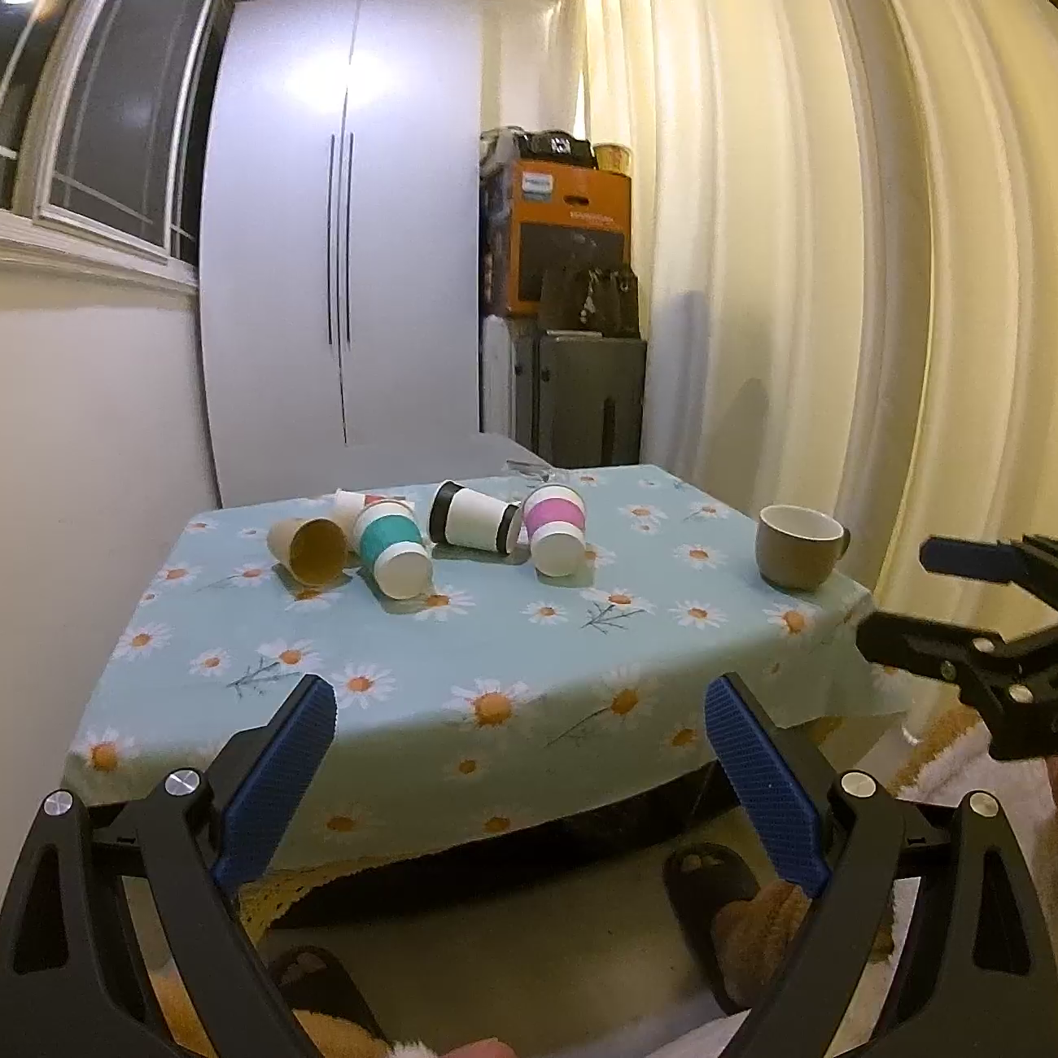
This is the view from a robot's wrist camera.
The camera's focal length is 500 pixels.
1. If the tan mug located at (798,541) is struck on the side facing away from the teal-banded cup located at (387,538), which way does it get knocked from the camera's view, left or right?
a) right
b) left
b
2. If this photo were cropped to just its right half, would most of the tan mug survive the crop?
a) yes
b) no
a
